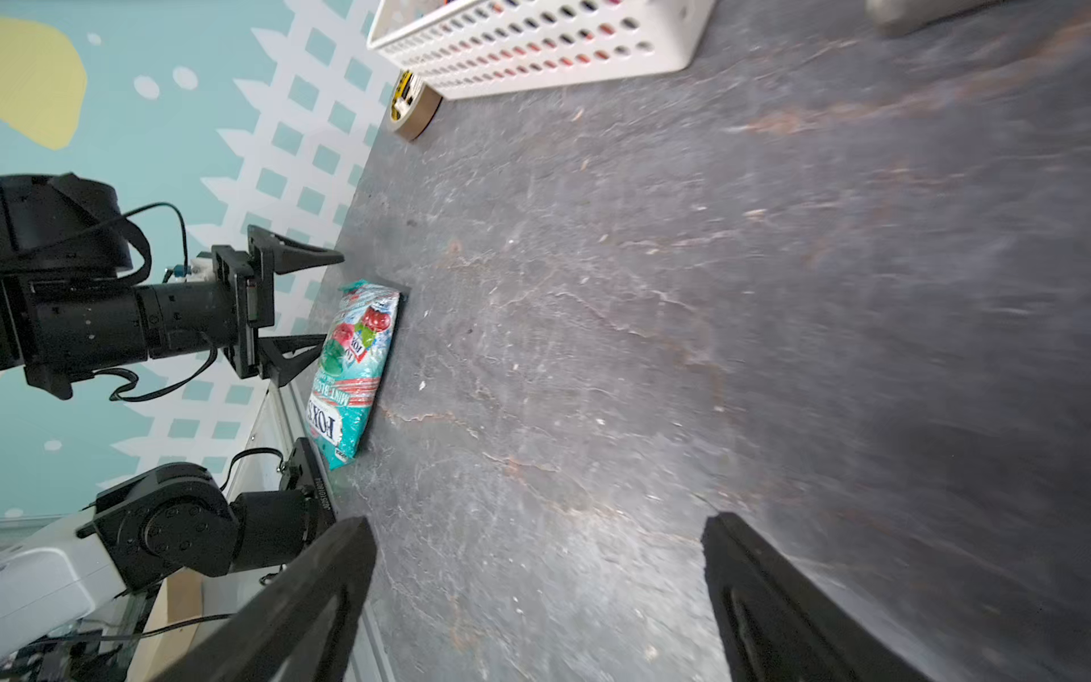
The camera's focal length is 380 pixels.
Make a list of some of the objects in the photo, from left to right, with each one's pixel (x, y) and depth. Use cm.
1. brown tape roll: [413, 105]; 40.2 cm
2. white plastic basket: [461, 49]; 27.8 cm

